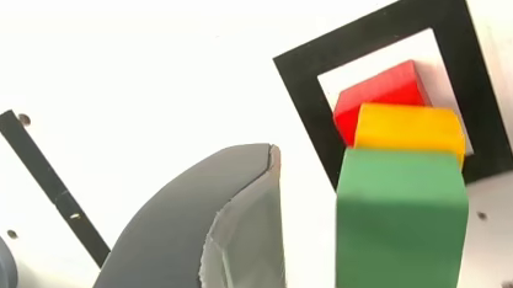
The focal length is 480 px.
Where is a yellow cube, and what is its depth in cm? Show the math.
Location: (386, 126)
Endpoints: (358, 119), (464, 140)
Apparent size = sqrt((464 - 358)^2 + (140 - 119)^2) = 108 px
Actual size: about 4.4 cm
Depth = focal length * actual size / apparent size = 480 * 4.4 / 108 = 19.6 cm
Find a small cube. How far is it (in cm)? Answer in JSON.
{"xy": [397, 85], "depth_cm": 21.8}
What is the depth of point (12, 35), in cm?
28.2
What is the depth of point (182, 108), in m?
0.281
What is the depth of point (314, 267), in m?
0.314
